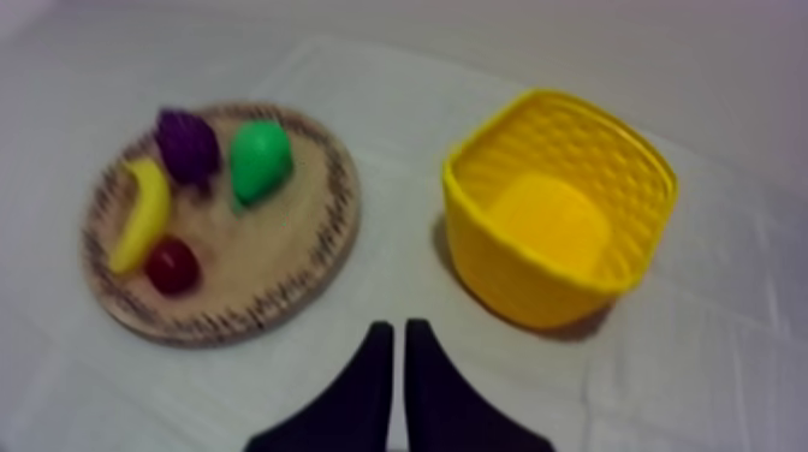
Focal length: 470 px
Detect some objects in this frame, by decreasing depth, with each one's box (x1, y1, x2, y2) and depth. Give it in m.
yellow plastic basket: [444, 91, 677, 329], 0.496 m
green toy pear: [230, 120, 293, 212], 0.428 m
round wooden plate: [82, 103, 360, 347], 0.406 m
yellow toy banana: [109, 157, 171, 275], 0.386 m
red toy apple: [145, 236, 201, 296], 0.360 m

